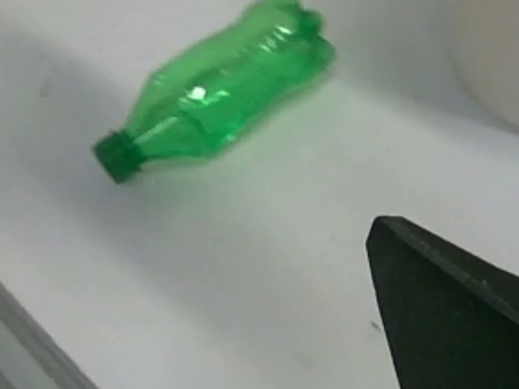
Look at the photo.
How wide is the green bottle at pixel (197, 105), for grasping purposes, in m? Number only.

0.061

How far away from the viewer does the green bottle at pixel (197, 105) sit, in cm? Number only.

42.4

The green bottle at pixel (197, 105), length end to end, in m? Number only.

0.160

